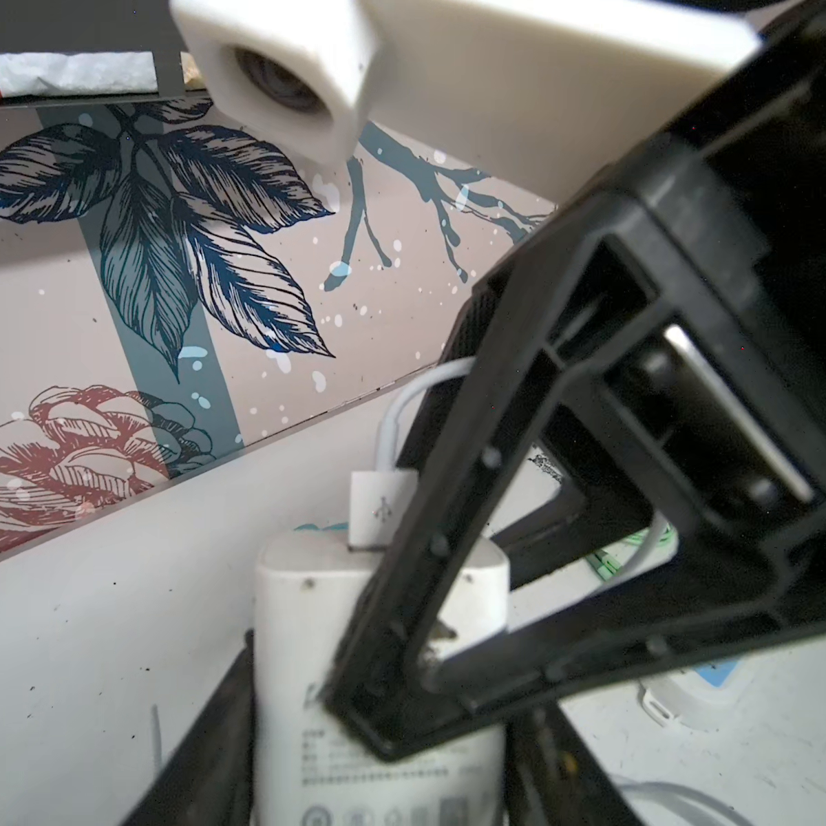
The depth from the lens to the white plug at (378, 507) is 8.7 cm.
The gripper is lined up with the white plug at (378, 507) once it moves 0.0 cm to the right and 3.3 cm up.
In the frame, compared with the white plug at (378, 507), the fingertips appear lower.
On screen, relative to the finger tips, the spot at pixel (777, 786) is lower.
